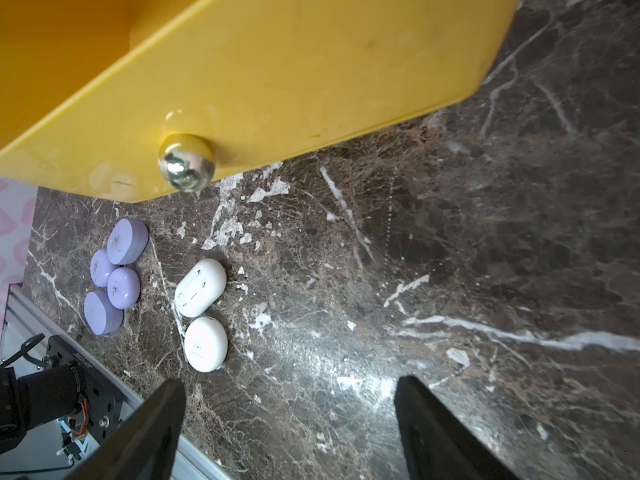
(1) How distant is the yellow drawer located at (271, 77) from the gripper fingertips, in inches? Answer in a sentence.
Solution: Measured at the fingertips, my distance to the yellow drawer located at (271, 77) is 3.8 in.
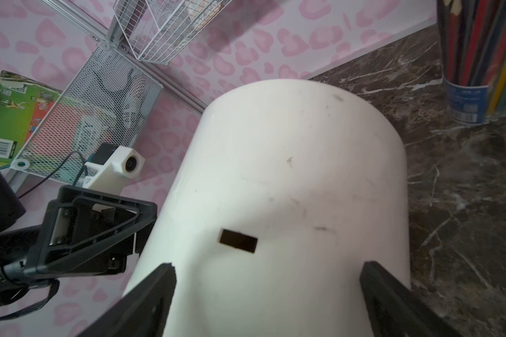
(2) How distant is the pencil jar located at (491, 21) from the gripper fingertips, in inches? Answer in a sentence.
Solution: Measured at the fingertips, my distance to the pencil jar located at (491, 21) is 9.6 in.
